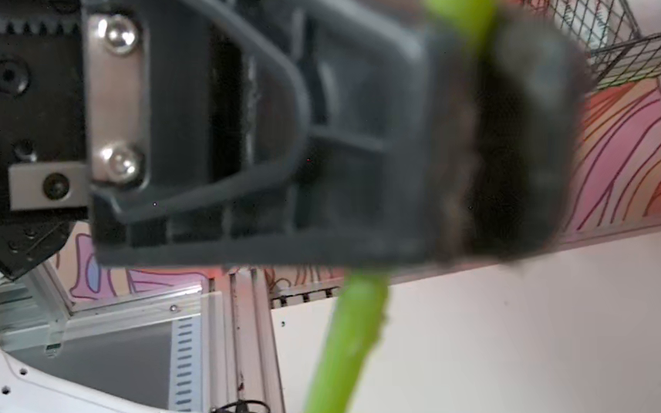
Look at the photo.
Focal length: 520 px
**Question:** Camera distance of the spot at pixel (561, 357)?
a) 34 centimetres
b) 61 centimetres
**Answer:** b) 61 centimetres

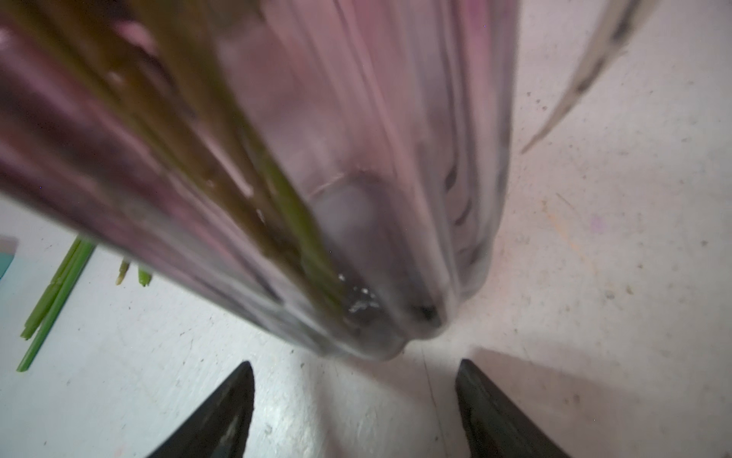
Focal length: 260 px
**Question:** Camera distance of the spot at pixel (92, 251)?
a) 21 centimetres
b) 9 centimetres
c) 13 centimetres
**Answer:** a) 21 centimetres

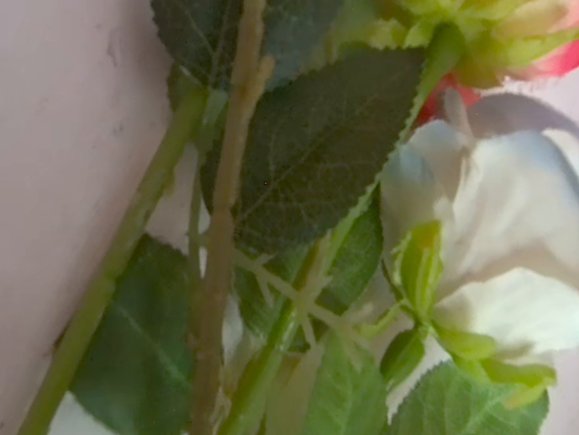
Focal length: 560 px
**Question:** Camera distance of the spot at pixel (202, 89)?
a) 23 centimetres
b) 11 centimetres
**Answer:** b) 11 centimetres

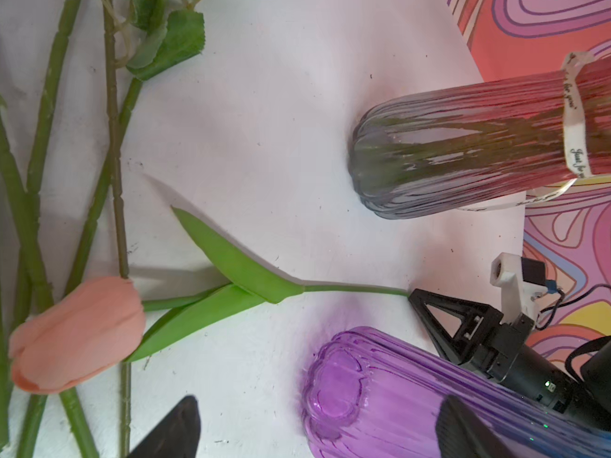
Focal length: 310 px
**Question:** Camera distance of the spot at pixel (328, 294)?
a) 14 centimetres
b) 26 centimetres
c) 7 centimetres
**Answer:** b) 26 centimetres

